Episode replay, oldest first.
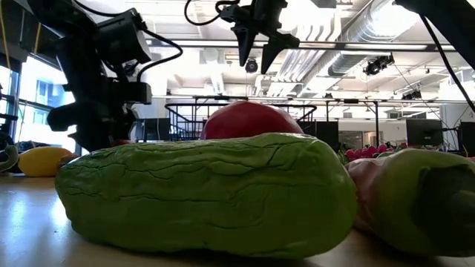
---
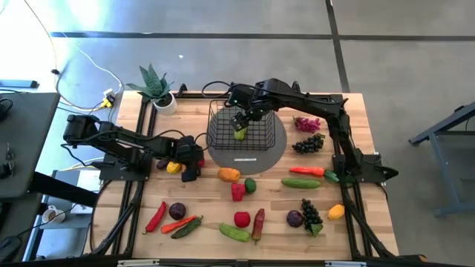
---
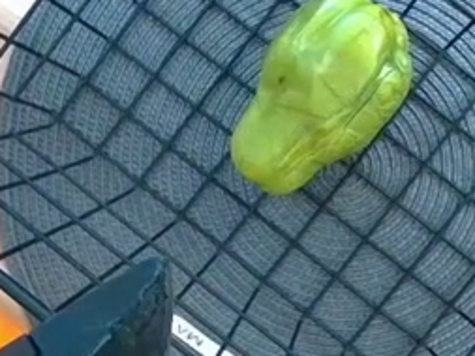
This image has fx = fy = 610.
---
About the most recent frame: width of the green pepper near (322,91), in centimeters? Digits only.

6.5

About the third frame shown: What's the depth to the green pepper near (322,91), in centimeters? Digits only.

26.9

